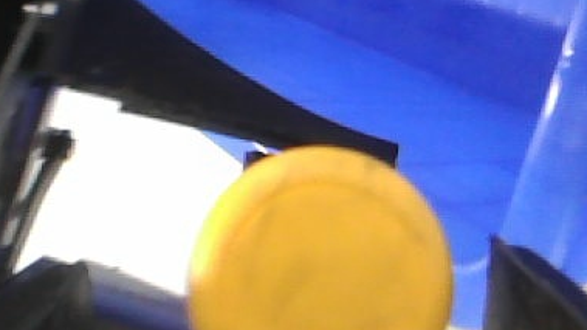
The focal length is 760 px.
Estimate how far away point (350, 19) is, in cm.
46.1
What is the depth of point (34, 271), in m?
0.162
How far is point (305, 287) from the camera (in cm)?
10.6
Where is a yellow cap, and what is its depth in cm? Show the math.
Location: (319, 305)
Endpoints: (191, 282), (451, 282)
Size in pixels = 451 - 191 = 260 px
Actual size ~ 3.7 cm
Distance = focal length * actual size / size in pixels = 760 * 3.7 / 260 = 10.8 cm
